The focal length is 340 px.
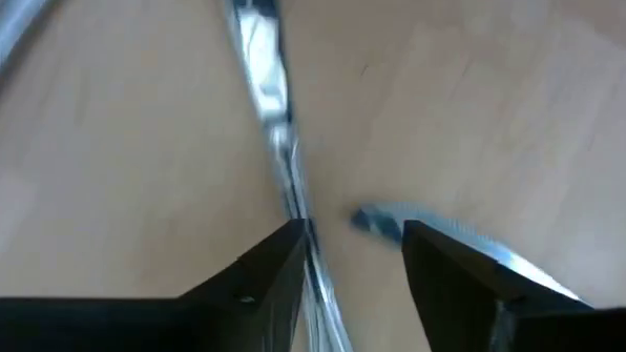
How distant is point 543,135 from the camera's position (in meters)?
0.148

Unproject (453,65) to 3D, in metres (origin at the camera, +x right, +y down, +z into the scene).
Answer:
(0.058, -0.046, 0.140)

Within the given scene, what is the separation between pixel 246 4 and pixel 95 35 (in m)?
0.055

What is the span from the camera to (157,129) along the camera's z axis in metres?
0.122

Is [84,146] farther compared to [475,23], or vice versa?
[475,23]

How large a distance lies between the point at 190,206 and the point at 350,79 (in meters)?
0.078

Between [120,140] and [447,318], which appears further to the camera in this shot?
[120,140]

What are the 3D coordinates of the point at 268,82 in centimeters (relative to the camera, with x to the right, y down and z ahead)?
(-1.7, -3.5, 12.9)

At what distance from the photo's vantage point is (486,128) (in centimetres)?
14.3

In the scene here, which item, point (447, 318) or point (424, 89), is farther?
point (424, 89)

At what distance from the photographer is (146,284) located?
12.3 centimetres

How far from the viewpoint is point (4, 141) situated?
0.376ft

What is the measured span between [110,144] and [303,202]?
0.072m

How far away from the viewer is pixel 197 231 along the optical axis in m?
0.126

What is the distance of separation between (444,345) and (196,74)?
0.377ft

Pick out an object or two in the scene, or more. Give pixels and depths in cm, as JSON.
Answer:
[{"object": "handle", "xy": [268, 88], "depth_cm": 12.9}]

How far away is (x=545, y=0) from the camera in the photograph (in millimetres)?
147

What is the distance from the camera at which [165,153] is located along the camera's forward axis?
4.84 inches
